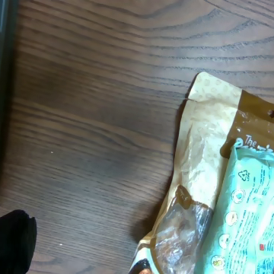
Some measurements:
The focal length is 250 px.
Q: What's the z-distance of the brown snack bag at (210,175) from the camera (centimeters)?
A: Depth: 20.9cm.
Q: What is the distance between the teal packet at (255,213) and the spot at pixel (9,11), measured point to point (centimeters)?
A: Best guess: 24.5cm.
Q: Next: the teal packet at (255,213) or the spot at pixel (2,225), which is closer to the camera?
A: The spot at pixel (2,225) is the nearer one.
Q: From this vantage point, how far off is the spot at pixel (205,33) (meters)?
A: Around 0.208m.
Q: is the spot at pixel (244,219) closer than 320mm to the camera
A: Yes
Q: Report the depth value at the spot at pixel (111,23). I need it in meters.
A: Maybe 0.209m.
